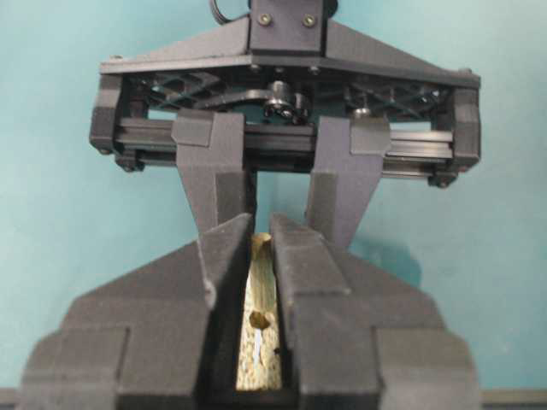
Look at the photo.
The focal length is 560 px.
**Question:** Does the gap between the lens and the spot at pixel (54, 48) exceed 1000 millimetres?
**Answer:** Nope.

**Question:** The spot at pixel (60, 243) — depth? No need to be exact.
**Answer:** 27 centimetres.

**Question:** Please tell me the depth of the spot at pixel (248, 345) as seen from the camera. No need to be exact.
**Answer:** 17 centimetres.

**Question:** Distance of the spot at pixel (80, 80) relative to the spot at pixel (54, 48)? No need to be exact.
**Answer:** 6 centimetres.

